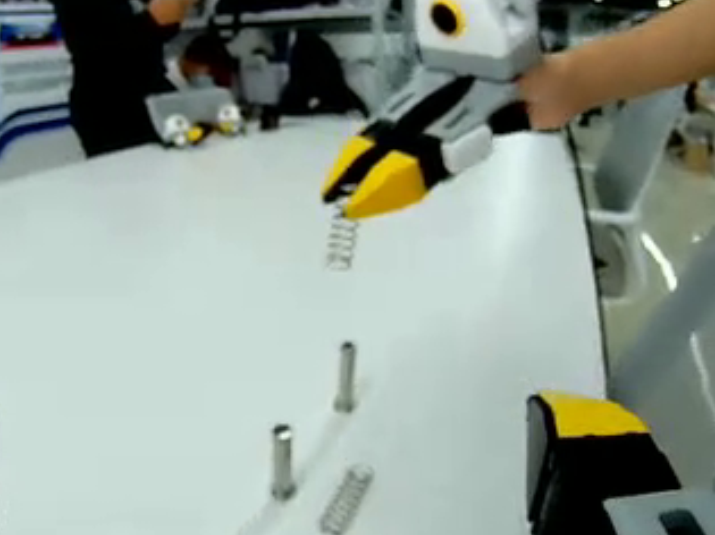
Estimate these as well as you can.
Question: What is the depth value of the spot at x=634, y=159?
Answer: 1.077 meters

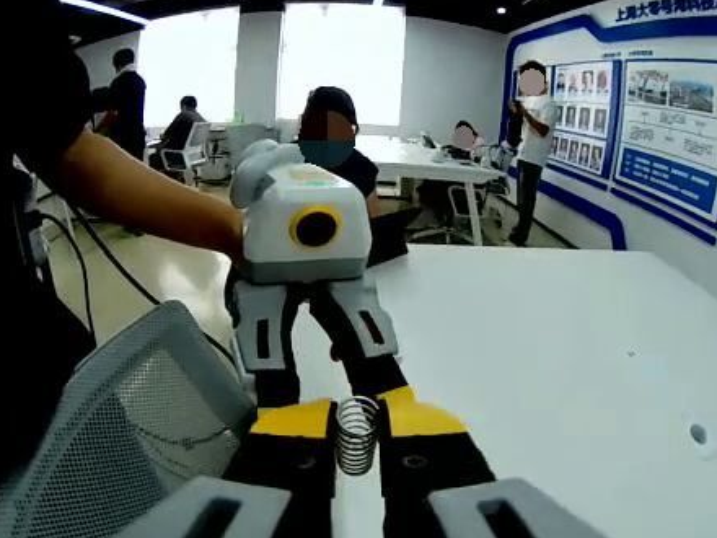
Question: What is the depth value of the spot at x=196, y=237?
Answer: 0.277 meters

